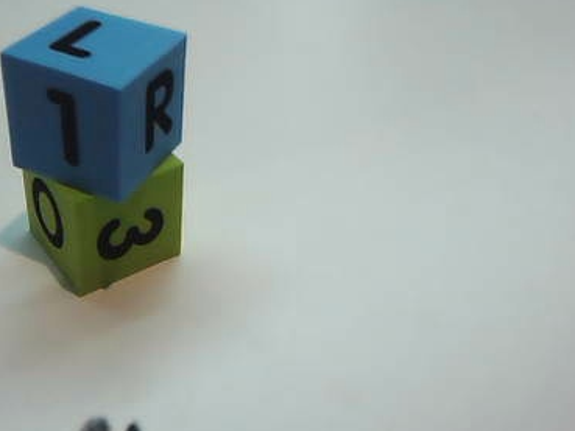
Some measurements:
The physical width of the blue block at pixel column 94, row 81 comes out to 0.067 meters.
